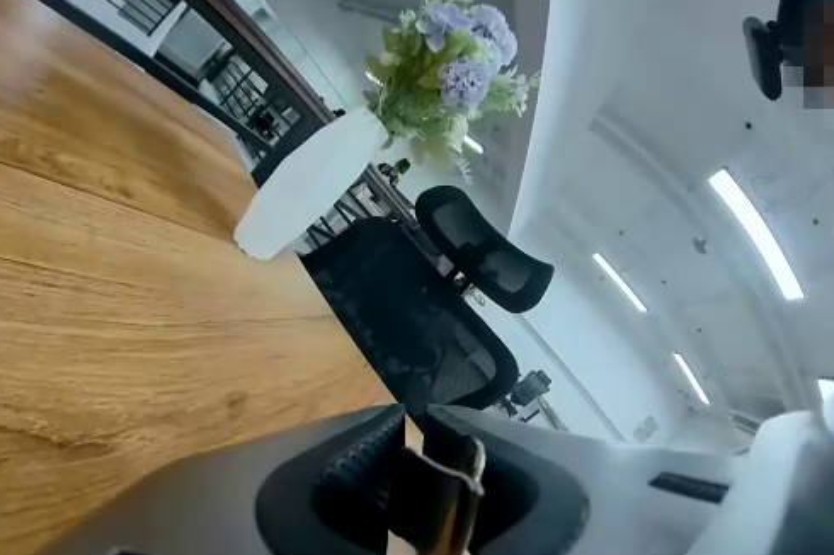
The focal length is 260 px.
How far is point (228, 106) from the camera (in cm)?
332.5
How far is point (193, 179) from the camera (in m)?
0.256
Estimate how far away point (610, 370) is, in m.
4.048
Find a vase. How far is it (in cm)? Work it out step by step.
Location: (312, 184)
Edges: (283, 158), (333, 208)
Span in pixels = sqrt((333 - 283)^2 + (208 - 158)^2) = 71 px
True span: about 7.7 cm
Distance = focal length * true span / span in pixels = 260 * 7.7 / 71 = 28.2 cm
